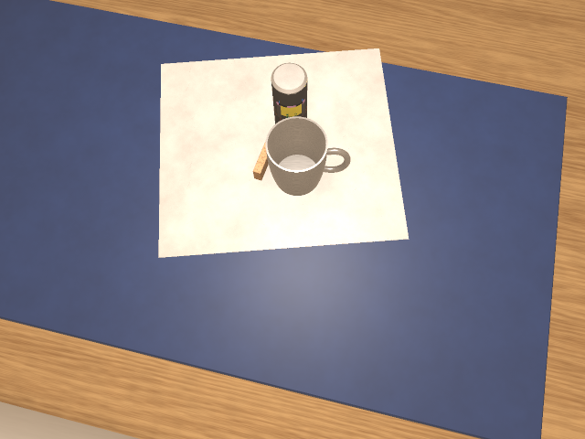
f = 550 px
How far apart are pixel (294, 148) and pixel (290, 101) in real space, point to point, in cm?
9.4

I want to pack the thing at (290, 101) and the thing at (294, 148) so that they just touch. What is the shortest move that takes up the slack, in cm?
2.3

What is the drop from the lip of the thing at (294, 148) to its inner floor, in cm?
10.2

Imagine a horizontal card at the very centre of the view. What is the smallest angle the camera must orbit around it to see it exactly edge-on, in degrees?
70

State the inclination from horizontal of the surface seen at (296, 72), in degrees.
1

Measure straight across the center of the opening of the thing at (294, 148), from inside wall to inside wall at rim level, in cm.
8.5

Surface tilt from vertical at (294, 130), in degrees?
2

